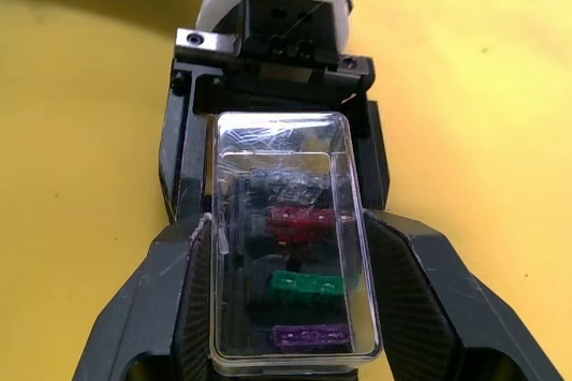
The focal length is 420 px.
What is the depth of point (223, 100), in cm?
15.9
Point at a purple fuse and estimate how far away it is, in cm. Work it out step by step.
Location: (322, 337)
Endpoints: (273, 338), (350, 338)
Apparent span = 350 - 273 = 77 px
Physical span ~ 1.8 cm
Distance = focal length * physical span / apparent span = 420 * 1.8 / 77 = 9.8 cm
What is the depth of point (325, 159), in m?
0.120
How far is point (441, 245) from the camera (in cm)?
7.4
